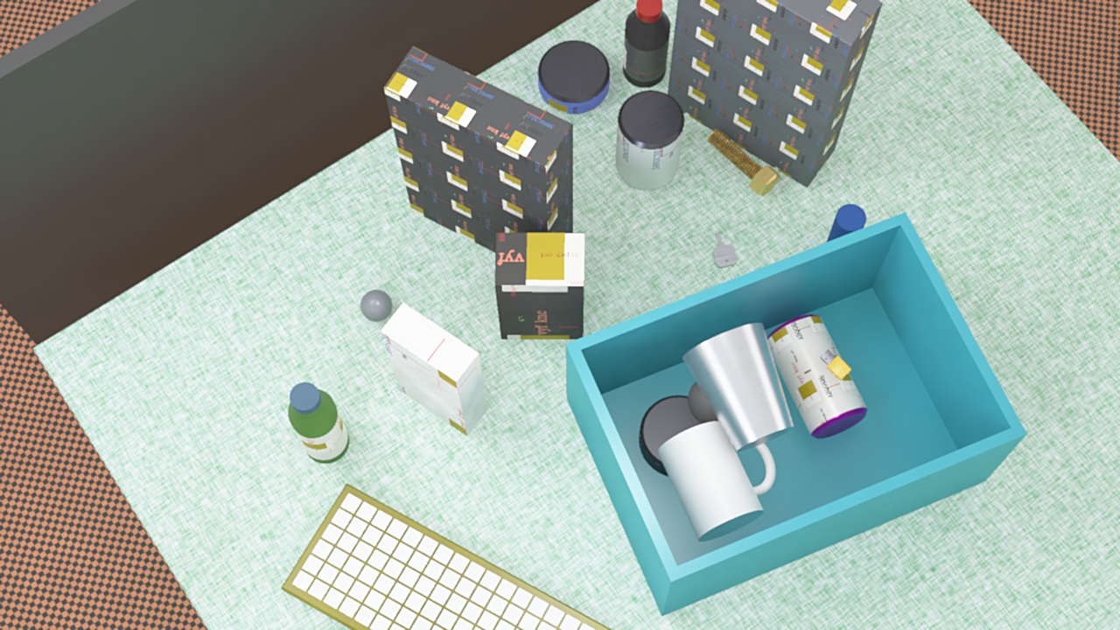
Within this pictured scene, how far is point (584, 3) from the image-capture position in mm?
2148

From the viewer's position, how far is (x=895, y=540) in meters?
1.677

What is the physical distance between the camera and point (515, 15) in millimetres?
2059

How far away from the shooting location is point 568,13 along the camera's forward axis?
214.3cm

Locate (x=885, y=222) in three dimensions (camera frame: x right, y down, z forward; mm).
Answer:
(336, -95, 1628)

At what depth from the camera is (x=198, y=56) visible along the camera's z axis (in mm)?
1706

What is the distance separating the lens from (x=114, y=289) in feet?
6.533

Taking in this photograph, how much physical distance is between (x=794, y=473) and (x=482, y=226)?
1.428 feet

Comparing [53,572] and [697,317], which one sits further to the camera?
[53,572]

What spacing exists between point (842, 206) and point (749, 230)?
0.120m

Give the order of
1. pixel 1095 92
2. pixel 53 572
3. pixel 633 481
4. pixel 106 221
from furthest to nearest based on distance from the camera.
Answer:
pixel 1095 92 → pixel 53 572 → pixel 106 221 → pixel 633 481

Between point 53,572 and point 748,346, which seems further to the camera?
point 53,572

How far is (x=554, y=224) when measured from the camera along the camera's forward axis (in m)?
1.678

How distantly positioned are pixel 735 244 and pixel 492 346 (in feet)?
0.994

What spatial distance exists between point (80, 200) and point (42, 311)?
207 millimetres

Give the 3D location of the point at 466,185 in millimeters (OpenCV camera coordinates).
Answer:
(-99, -137, 1674)

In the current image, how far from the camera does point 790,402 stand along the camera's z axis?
1.732 meters
